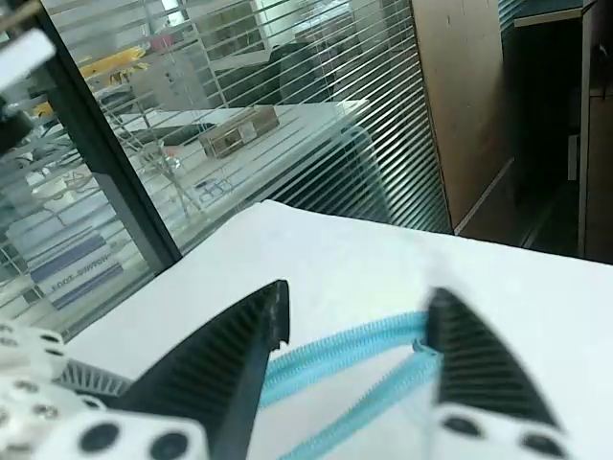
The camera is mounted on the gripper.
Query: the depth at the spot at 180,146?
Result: It's 69 centimetres away.
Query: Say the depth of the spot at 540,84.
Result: 154 centimetres from the camera.
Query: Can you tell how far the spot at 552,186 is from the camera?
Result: 177 centimetres, roughly.
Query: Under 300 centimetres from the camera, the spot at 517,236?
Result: yes
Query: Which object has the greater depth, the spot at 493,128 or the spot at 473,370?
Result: The spot at 493,128 is deeper.
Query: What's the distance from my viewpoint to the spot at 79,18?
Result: The camera is 55 centimetres from the spot at 79,18.
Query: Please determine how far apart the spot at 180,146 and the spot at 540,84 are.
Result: About 137 centimetres.
